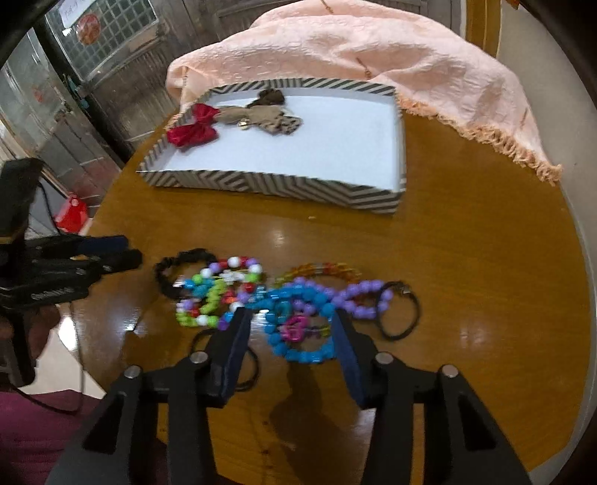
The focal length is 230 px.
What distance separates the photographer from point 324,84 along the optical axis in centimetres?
28.2

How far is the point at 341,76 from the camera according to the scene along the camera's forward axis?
31.4 cm

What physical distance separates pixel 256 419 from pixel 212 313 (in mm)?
95

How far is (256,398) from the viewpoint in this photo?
151mm

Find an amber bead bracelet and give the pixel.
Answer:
(324, 270)

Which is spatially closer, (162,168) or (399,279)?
(399,279)

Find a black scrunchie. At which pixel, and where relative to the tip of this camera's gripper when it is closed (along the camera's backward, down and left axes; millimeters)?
[179, 270], offset (-86, -21, 113)

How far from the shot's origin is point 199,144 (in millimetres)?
303

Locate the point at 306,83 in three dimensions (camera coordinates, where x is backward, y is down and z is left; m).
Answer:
(-0.288, -0.274, -0.029)

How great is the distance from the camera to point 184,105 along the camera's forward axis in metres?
0.343

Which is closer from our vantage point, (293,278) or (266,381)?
(266,381)

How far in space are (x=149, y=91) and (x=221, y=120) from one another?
810mm

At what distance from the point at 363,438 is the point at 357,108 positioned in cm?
38.9

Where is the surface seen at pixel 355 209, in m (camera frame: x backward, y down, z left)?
(-0.208, -0.043, -0.064)

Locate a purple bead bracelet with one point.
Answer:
(362, 298)

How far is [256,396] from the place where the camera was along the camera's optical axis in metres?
0.153

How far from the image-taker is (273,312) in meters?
0.168

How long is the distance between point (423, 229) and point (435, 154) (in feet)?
0.408

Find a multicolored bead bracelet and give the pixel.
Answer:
[212,294]

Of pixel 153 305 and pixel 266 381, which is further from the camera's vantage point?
pixel 153 305

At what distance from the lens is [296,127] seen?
27.3 cm

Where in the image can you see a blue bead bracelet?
(298, 328)
